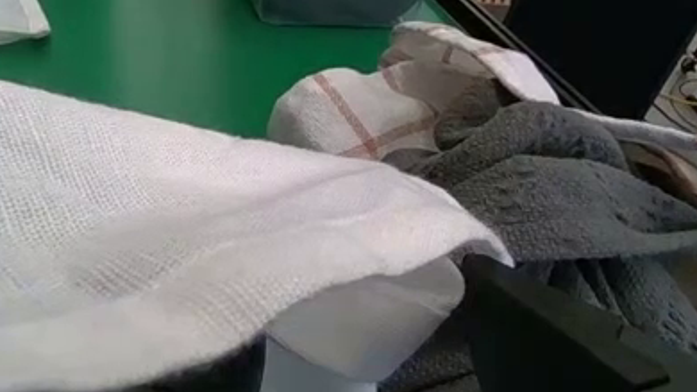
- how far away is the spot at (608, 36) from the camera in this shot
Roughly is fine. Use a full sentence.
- The distance between the lens and the spot at (608, 36) is 218 centimetres.
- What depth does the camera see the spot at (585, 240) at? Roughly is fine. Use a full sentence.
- The depth of the spot at (585, 240) is 18 centimetres.
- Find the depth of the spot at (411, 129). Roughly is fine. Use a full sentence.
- From where the picture was taken, the spot at (411, 129) is about 33 centimetres away.
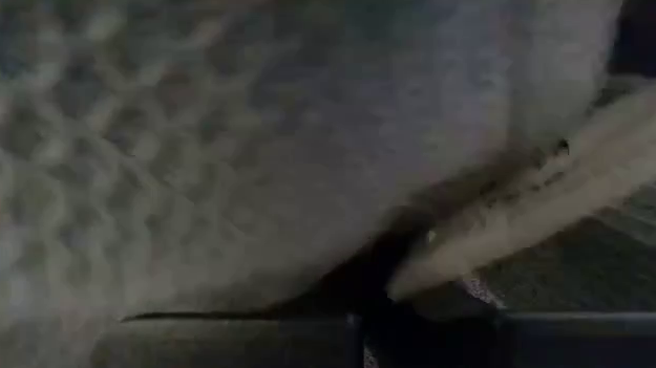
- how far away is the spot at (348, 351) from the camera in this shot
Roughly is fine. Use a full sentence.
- The distance between the lens and the spot at (348, 351) is 4 centimetres.
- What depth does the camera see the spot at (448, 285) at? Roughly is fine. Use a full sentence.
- The depth of the spot at (448, 285) is 7 centimetres.
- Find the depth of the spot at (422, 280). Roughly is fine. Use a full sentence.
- From where the picture was taken, the spot at (422, 280) is about 7 centimetres away.
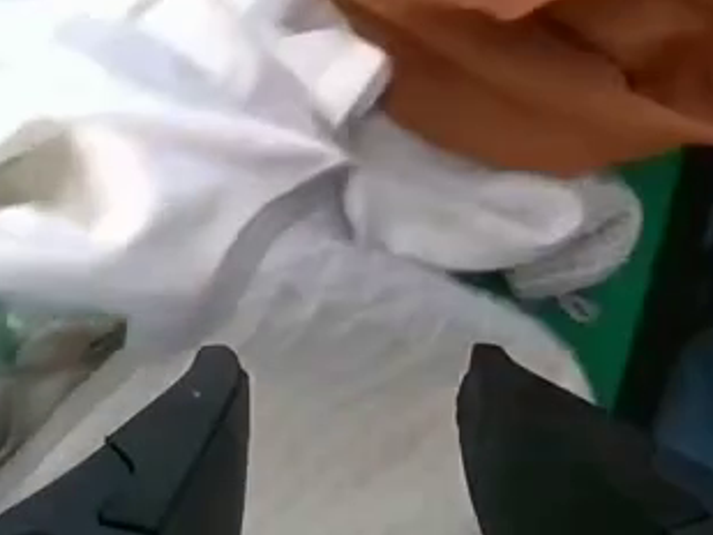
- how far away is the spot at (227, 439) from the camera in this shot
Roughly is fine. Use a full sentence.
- The distance between the lens and the spot at (227, 439) is 8 centimetres.
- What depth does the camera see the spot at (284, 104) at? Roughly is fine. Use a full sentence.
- The depth of the spot at (284, 104) is 21 centimetres.
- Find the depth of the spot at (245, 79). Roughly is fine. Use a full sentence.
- From where the picture was taken, the spot at (245, 79) is about 20 centimetres away.
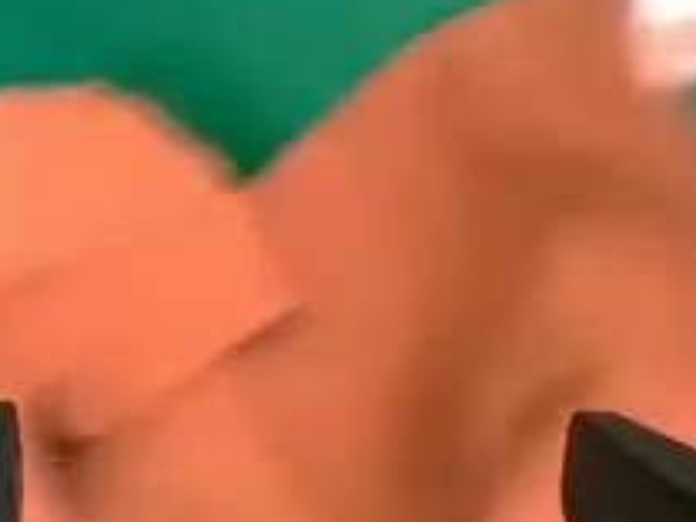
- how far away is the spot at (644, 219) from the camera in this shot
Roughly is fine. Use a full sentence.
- The distance between the lens and the spot at (644, 219) is 19 centimetres.
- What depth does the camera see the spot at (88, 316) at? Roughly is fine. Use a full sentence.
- The depth of the spot at (88, 316) is 20 centimetres.
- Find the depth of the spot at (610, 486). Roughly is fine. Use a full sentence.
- From where the picture was taken, the spot at (610, 486) is about 10 centimetres away.
